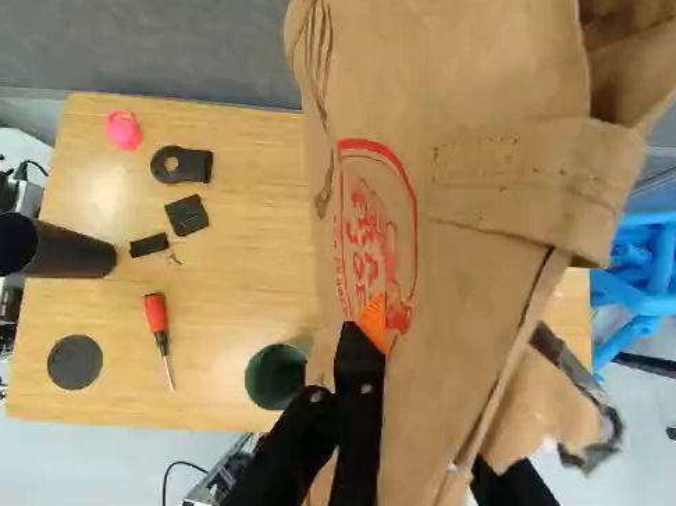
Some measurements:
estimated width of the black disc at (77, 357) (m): 0.096
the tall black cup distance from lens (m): 0.483
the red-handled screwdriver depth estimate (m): 0.576
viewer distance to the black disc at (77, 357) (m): 0.576
